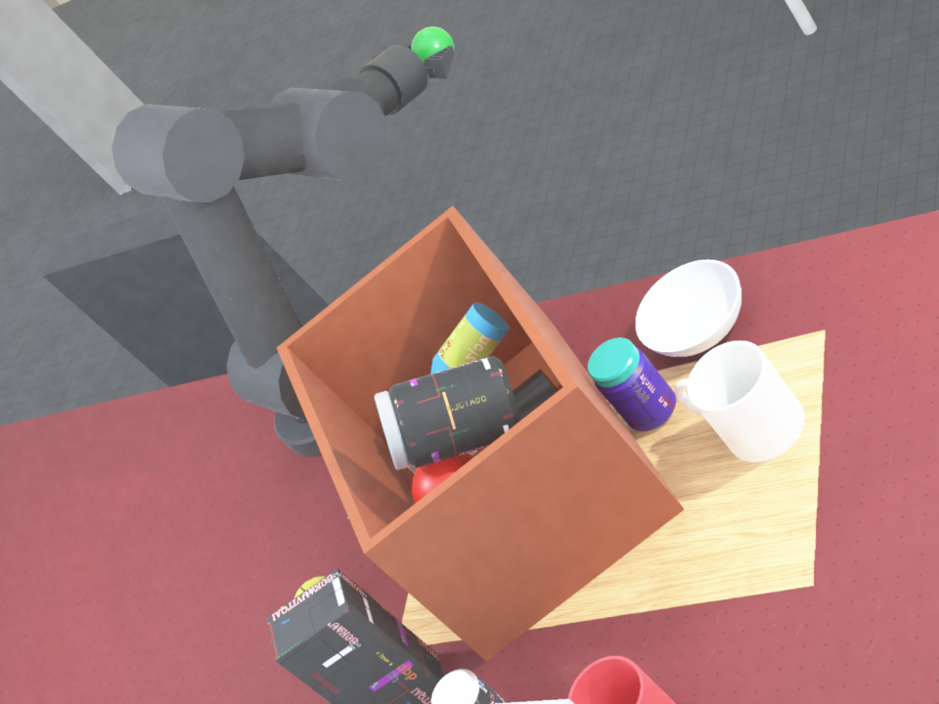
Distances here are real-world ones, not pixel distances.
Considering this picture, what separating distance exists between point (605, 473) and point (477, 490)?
5.28 inches

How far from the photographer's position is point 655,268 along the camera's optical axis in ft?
9.838

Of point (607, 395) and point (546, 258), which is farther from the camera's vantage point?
point (546, 258)

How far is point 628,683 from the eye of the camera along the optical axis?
4.802 feet

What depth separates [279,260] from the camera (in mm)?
2996

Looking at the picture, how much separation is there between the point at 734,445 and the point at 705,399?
5.6cm

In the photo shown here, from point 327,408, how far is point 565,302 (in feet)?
1.134

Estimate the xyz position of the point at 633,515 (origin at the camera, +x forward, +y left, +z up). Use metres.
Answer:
(1.596, -0.166, -0.166)

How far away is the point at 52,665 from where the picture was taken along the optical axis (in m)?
2.061

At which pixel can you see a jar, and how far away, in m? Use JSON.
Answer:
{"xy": [447, 413], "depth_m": 1.545}

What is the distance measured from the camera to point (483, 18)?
394.4 cm

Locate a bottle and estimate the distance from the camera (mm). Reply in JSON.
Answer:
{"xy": [471, 338], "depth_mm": 1704}

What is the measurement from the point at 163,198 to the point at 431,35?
1.418 feet

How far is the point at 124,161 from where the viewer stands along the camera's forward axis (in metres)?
1.837

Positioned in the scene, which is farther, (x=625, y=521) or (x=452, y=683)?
(x=625, y=521)

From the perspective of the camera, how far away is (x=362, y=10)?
4.345 meters

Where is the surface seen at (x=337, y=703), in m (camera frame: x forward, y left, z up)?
(1.603, 0.134, -0.358)

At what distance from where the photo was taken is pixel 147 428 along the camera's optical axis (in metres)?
2.281
